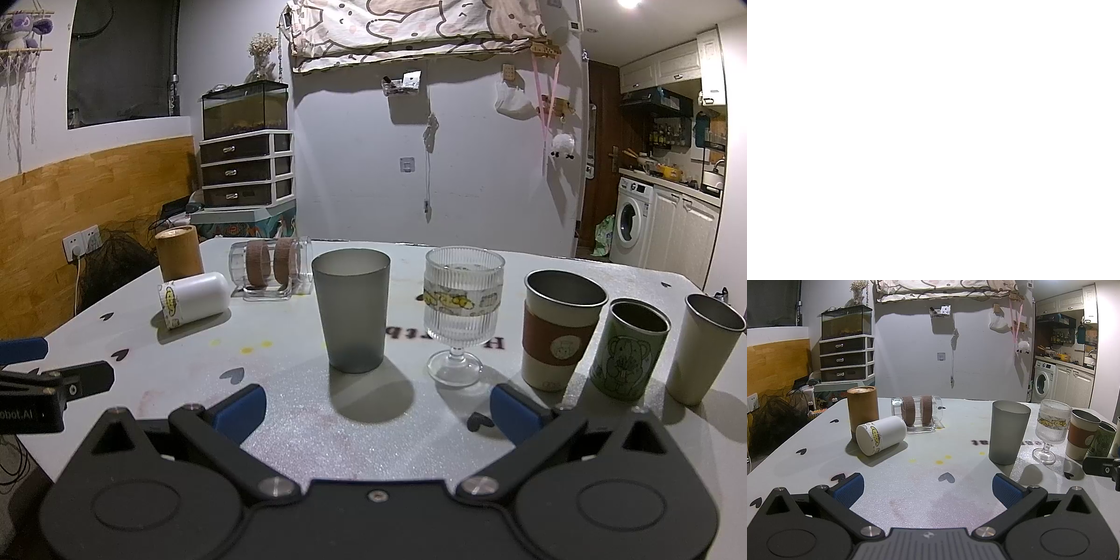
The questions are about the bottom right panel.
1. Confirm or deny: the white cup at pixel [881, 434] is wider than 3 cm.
yes
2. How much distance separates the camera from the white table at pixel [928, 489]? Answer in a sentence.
I'd estimate 30.1 cm.
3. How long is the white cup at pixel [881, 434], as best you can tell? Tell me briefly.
Around 10.9 cm, longest side.
